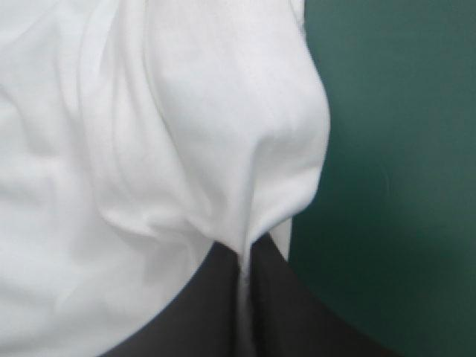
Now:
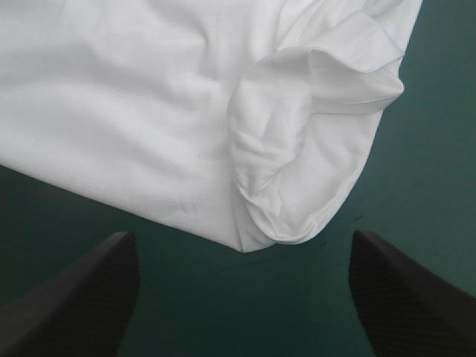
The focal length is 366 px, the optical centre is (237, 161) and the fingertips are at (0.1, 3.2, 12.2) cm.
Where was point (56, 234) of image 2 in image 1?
out of view
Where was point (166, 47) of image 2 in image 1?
out of view
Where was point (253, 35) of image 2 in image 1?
[64, 82]
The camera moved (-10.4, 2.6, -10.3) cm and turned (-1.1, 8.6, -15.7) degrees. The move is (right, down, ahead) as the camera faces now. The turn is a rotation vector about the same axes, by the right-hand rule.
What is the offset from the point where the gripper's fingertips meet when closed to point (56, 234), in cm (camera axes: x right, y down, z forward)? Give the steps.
Same point in image 1: out of view, so can't triangulate
Depth by eye ~ 31.1 cm
Right of the camera ~ -15.1 cm
Down from the camera ~ 6.2 cm
Offset = (right, down, depth) - fingertips = (-15.1, 6.2, 31.1) - (0.1, 3.2, 12.2) = (-15.2, 3.0, 18.9) cm
Would closing now pinch that exact spot? no
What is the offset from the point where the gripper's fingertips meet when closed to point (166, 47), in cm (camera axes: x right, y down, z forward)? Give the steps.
Same point in image 1: out of view, so can't triangulate
Depth by eye ~ 28.1 cm
Right of the camera = (x - centre x) * depth / focal length = (166 - 237) * 28.1 / 366 = -5.5 cm
Down from the camera = (y - centre y) * depth / focal length = (47 - 161) * 28.1 / 366 = -8.8 cm
Offset = (right, down, depth) - fingertips = (-5.5, -8.8, 28.1) - (0.1, 3.2, 12.2) = (-5.6, -12.0, 15.9) cm
Would closing now pinch that exact spot? no
